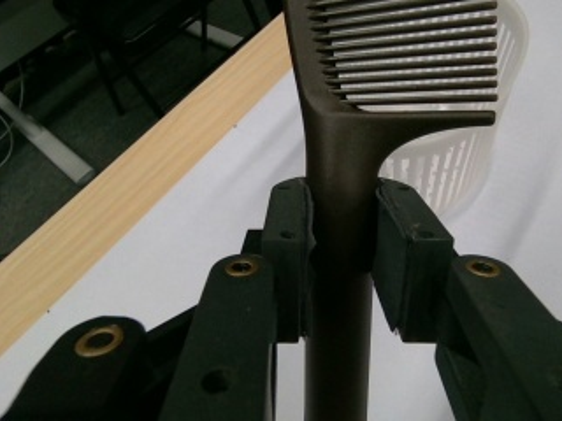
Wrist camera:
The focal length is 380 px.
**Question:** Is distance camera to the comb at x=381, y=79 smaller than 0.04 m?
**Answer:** No

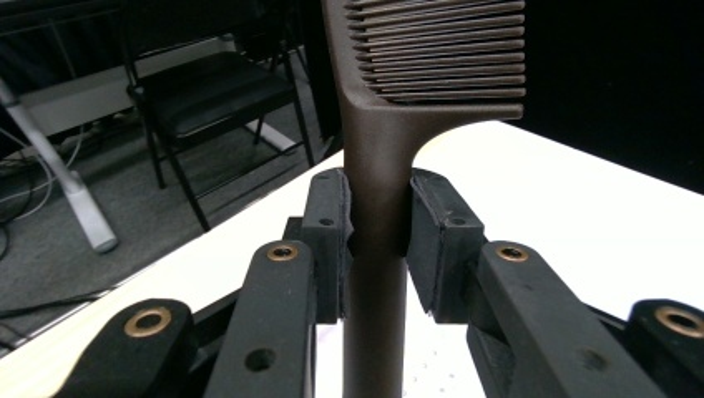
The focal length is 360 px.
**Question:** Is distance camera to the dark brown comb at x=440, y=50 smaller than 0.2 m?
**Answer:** Yes

